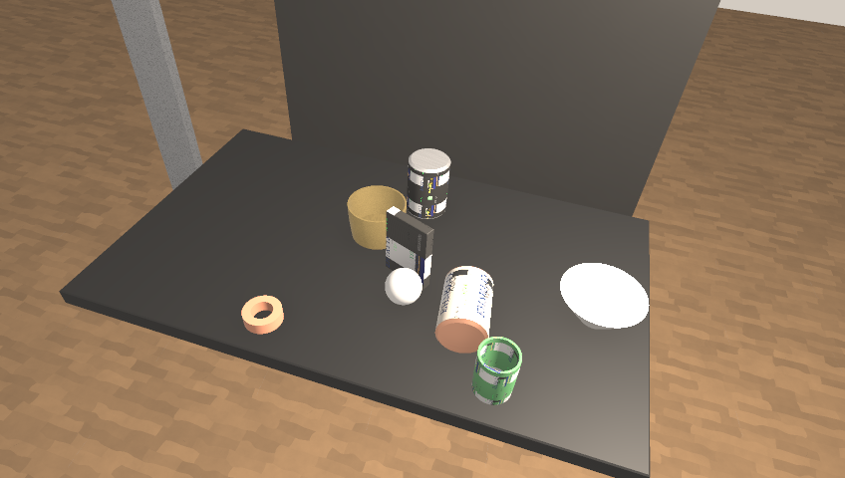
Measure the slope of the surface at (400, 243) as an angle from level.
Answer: roughly 90 deg
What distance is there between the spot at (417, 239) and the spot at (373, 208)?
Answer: roughly 8 inches
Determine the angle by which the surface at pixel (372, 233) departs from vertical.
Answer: roughly 5 deg
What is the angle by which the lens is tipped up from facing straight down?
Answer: roughly 48 deg
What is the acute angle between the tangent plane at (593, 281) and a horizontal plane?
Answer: roughly 53 deg
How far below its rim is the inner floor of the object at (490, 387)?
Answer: roughly 3 inches
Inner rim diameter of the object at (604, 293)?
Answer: roughly 5 inches
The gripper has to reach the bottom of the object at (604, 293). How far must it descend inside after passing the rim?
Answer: roughly 2 inches
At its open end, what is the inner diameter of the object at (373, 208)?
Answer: roughly 4 inches
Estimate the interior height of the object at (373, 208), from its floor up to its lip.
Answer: roughly 2 inches
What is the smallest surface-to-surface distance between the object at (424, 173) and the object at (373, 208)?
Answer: roughly 1 inch
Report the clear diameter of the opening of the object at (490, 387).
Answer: roughly 2 inches
